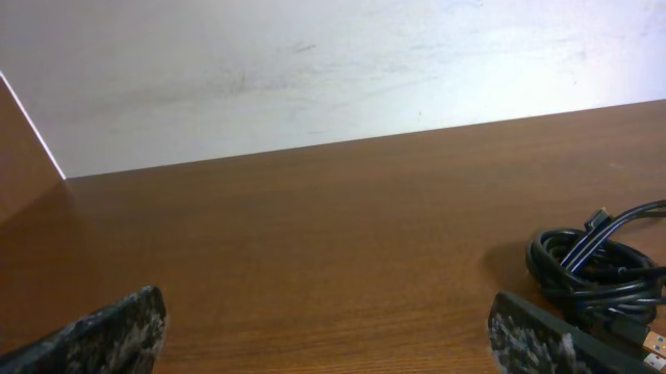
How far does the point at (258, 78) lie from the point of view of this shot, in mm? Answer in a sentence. The estimated depth of the point at (258, 78) from the camera is 561 millimeters.
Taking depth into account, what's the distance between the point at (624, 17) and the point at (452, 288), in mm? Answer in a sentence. Between the point at (624, 17) and the point at (452, 288), the distance is 543 millimeters.
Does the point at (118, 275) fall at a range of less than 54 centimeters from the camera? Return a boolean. True
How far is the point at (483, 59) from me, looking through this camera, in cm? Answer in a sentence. Measured from the camera, the point at (483, 59) is 55.1 centimeters away.
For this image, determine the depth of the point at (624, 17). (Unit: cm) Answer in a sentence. The point at (624, 17) appears at a camera distance of 52.1 centimeters.
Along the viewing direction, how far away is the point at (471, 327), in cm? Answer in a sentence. From the lens, the point at (471, 327) is about 26.7 centimeters away.
